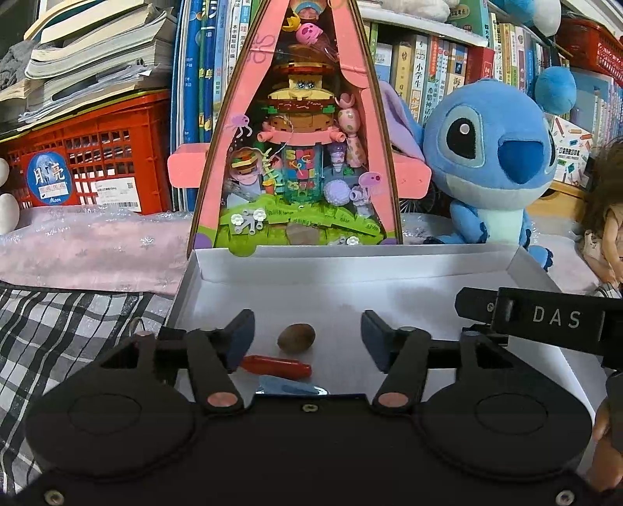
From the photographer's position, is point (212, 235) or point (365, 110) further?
point (212, 235)

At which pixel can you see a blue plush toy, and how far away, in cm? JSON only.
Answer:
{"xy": [491, 164], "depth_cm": 19.4}

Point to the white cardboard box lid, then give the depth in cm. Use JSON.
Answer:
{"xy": [351, 269], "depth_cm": 22.0}

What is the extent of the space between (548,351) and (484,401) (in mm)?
198

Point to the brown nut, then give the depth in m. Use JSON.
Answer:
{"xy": [296, 339], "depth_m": 0.168}

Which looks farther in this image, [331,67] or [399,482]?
[331,67]

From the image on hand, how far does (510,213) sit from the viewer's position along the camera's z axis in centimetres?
22.9

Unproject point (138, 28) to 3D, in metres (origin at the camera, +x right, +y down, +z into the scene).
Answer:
(-0.161, -0.204, 0.180)

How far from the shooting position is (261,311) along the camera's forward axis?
195 millimetres

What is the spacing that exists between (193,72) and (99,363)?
0.28 metres

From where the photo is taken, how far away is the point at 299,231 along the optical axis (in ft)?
0.74

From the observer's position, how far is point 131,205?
291mm

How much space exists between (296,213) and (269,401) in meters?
0.17

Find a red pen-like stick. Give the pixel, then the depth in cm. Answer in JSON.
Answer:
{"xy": [277, 365], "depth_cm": 15.4}

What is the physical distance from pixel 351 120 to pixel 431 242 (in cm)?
13.2

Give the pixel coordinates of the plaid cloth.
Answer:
(58, 331)

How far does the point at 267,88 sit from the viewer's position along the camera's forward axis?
17.7 cm

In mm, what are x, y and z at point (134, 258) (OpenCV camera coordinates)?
(-158, 12, 228)

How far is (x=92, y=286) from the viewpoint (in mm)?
194

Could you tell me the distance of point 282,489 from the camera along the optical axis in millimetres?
36

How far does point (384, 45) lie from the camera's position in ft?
0.91

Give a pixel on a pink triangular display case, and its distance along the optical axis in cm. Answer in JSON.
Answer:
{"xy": [304, 129], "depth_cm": 19.6}

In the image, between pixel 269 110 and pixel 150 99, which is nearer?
pixel 269 110
